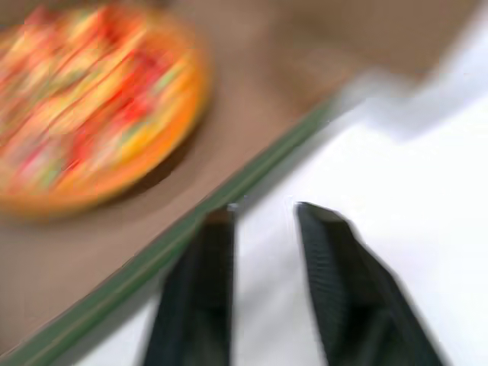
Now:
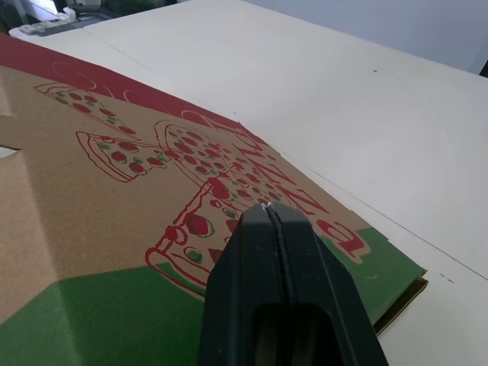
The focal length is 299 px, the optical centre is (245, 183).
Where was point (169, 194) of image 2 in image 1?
out of view
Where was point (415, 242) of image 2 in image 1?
out of view
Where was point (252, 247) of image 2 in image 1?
on the gripper
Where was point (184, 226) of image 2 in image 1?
moved
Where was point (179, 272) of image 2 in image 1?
moved
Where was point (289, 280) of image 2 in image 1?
on the gripper
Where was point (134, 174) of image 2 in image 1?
out of view
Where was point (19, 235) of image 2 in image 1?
out of view
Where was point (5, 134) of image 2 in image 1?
out of view
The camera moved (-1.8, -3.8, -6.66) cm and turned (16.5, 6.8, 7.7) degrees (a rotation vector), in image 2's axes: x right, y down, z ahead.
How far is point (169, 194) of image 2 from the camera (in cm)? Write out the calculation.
In image 1: out of view, so can't triangulate
Estimated depth: about 11.4 cm
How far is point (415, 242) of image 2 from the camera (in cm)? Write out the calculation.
In image 1: out of view, so can't triangulate
Estimated depth: about 25.8 cm
